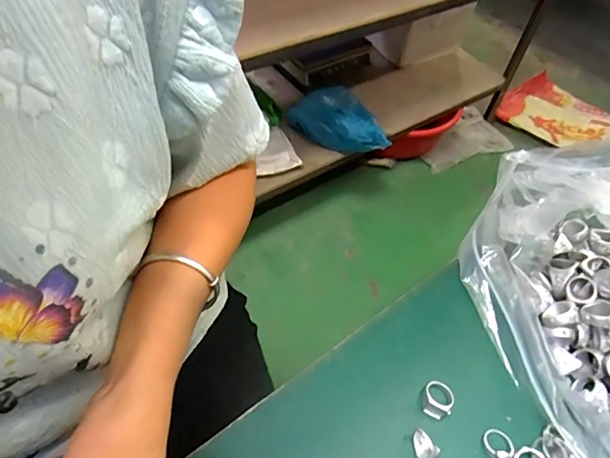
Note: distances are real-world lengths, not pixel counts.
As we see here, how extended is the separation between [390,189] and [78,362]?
1292mm

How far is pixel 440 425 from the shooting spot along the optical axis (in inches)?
13.00

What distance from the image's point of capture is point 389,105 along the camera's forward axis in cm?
151.7

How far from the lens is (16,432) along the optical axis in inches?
10.90

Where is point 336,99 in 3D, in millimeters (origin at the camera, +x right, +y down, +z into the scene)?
(85, -353, 1246)

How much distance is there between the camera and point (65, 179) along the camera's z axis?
0.20 meters

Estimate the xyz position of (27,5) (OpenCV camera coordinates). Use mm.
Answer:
(-106, -86, 174)

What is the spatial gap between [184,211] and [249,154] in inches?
2.57

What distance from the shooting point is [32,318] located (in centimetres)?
19.8

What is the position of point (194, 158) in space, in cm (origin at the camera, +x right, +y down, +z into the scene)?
(-7.4, -4.7, 30.3)

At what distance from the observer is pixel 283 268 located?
4.029 feet

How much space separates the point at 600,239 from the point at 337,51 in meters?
1.22

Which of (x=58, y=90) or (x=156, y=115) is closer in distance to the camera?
(x=58, y=90)

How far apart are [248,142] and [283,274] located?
892 mm

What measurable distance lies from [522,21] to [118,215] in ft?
7.42

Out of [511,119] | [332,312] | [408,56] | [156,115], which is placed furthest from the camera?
[511,119]

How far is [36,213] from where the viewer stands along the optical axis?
190 mm

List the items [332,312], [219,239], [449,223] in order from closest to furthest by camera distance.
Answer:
[219,239]
[332,312]
[449,223]

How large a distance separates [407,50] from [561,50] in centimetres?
85.1

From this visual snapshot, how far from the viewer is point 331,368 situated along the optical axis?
1.140ft

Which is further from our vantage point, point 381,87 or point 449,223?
point 381,87

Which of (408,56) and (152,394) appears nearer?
(152,394)

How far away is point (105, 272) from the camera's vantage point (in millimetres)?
225
